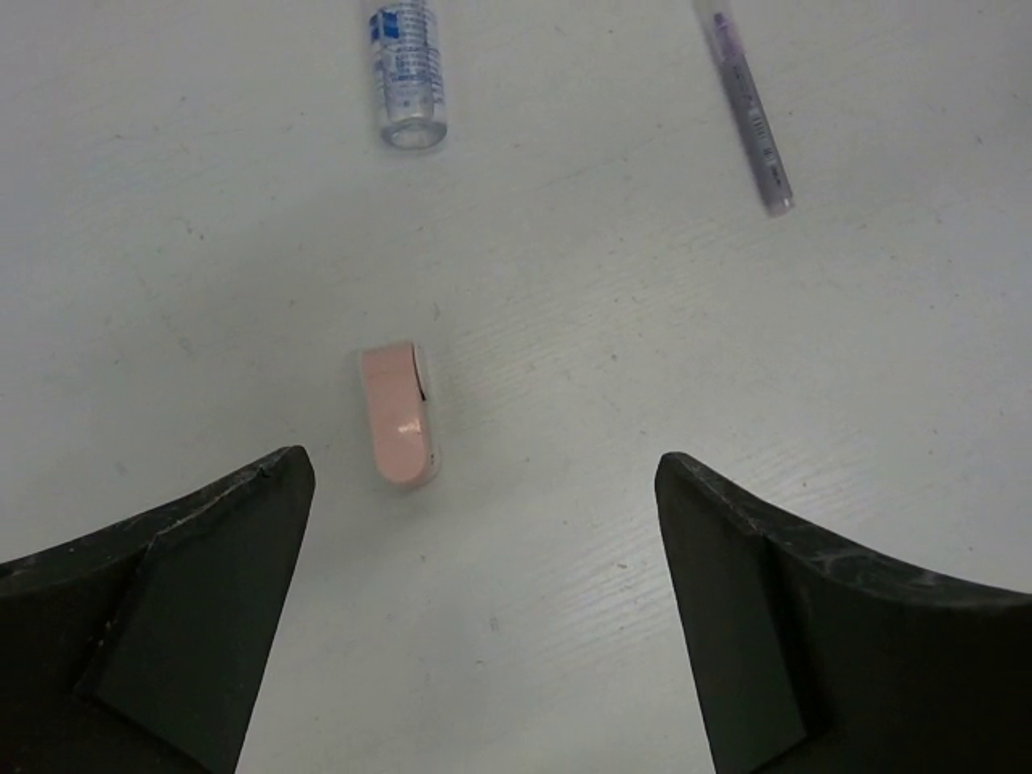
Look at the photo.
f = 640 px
the pink eraser length	61 mm.
further back: the pink eraser or the purple pen	The purple pen.
the pink eraser_width	24 mm.
depth at the small bottle	293 mm.
